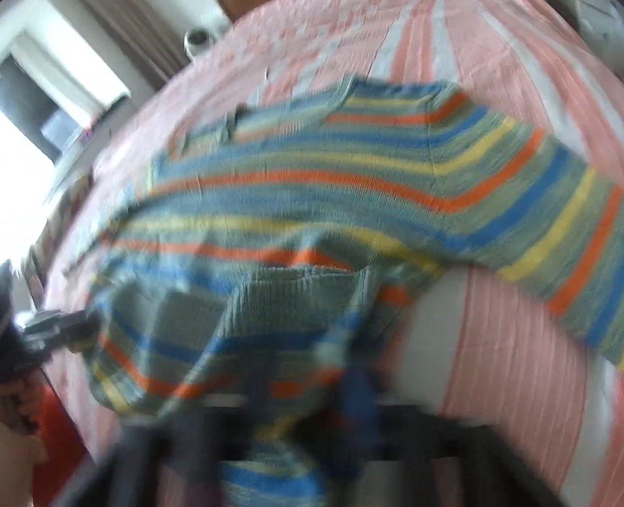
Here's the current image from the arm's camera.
Operator: Report the point-to-point distance between the spot at pixel (495, 353) and the spot at pixel (120, 314).
A: 101 mm
B: 273 mm
C: 449 mm
D: 166 mm
Robot: B
Operator: Identify whichever of the spot at pixel (540, 202) and the spot at pixel (495, 353) lies farther from the camera.
A: the spot at pixel (540, 202)
B: the spot at pixel (495, 353)
Robot: A
Operator: So how far away from us is the spot at pixel (97, 192) in this picture?
A: 495 mm
B: 884 mm
Robot: A
Operator: What distance is there between the spot at pixel (540, 202) and the spot at pixel (221, 167)?
A: 196 mm
B: 398 mm
C: 566 mm
D: 280 mm
Robot: D
